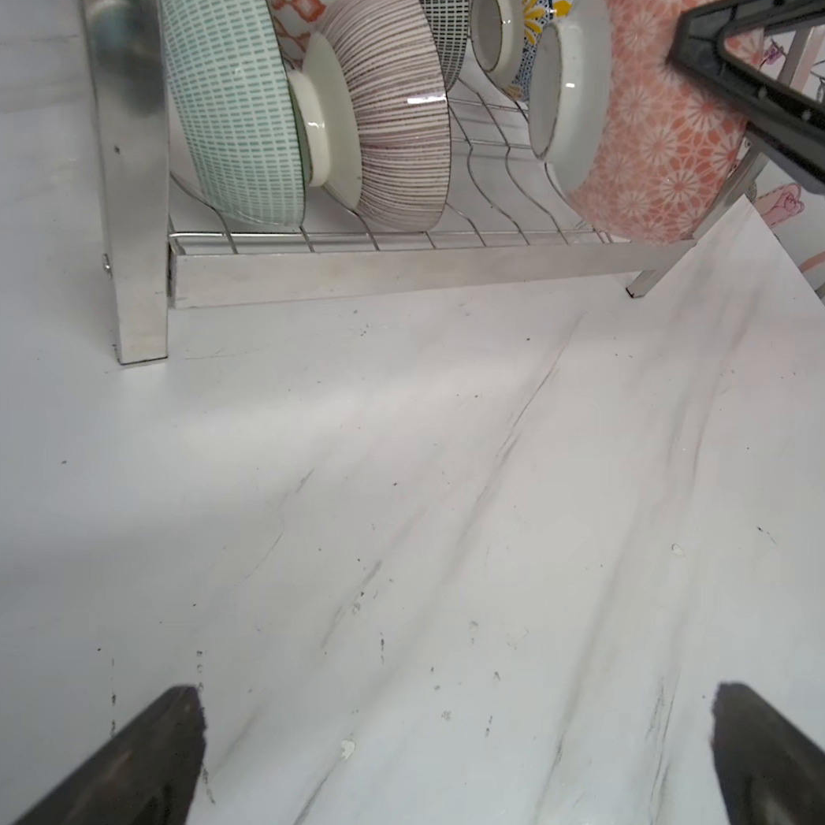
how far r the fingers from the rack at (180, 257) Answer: 18.4 centimeters
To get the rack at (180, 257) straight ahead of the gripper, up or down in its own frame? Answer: up
